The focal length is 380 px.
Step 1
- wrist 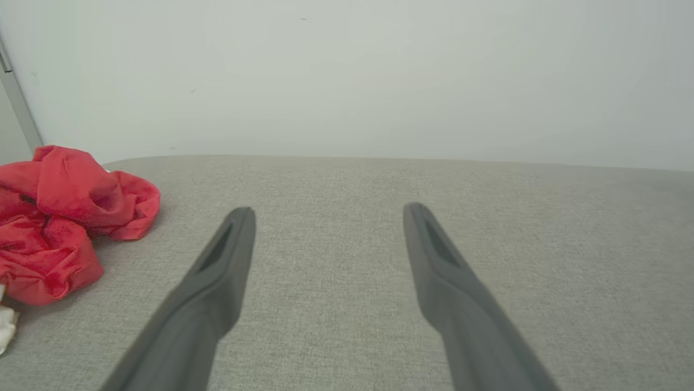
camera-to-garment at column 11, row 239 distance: 26.1 cm.
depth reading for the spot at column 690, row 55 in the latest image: 56.8 cm.
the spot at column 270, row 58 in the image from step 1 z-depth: 62.9 cm.
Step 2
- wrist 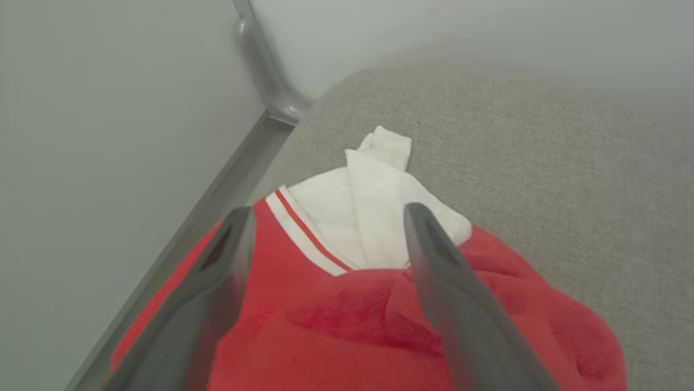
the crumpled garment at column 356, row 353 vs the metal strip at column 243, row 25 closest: The crumpled garment.
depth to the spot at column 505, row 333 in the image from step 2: 6.5 cm.
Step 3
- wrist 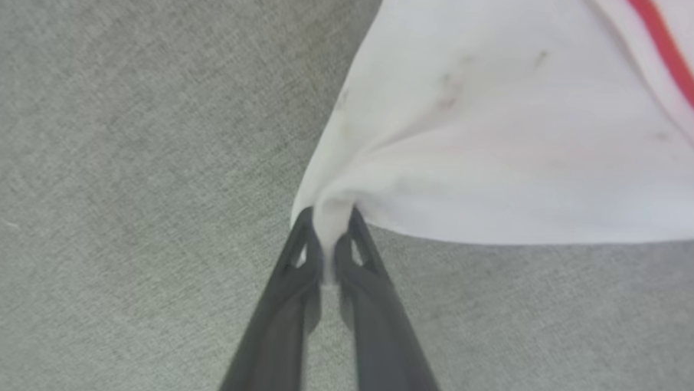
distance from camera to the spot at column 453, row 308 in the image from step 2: 7.2 cm.
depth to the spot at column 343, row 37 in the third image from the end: 60.3 cm.
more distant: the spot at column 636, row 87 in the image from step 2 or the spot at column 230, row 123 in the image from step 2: The spot at column 230, row 123 in the image from step 2.
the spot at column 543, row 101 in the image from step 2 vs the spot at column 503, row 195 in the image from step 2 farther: The spot at column 543, row 101 in the image from step 2.
